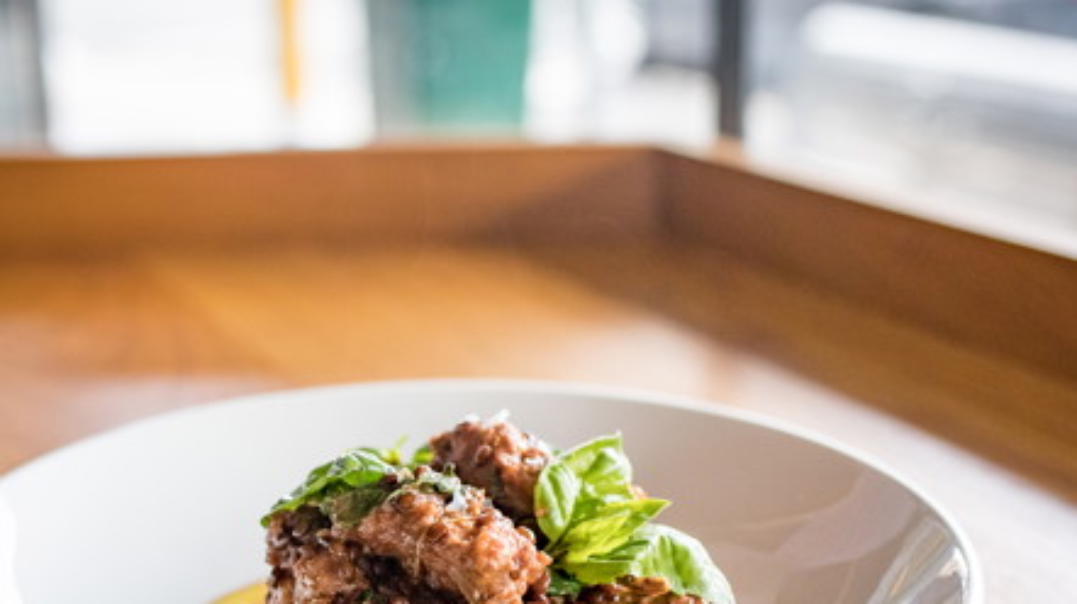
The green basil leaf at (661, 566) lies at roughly 555 millimeters from the camera.
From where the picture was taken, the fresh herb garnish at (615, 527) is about 562 millimeters away.
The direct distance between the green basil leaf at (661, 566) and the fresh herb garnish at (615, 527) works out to 15 millimeters.
